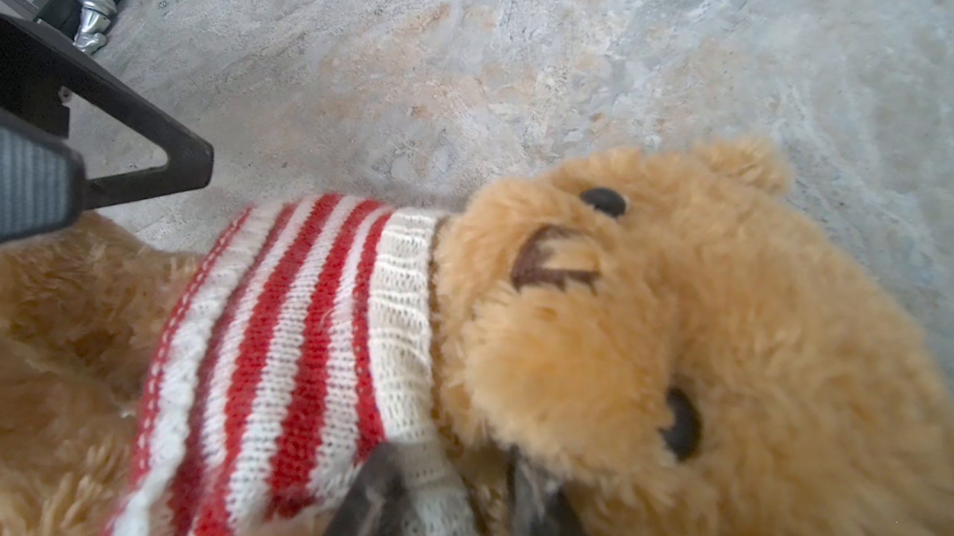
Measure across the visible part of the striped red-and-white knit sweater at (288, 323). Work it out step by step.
Real size ≈ 8.1 cm
Endpoints: (288, 203), (288, 517)
Size in pixels = 517 − 203 = 314 px
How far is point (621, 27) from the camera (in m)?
0.204
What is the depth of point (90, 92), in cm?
13.7
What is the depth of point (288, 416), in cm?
9.4
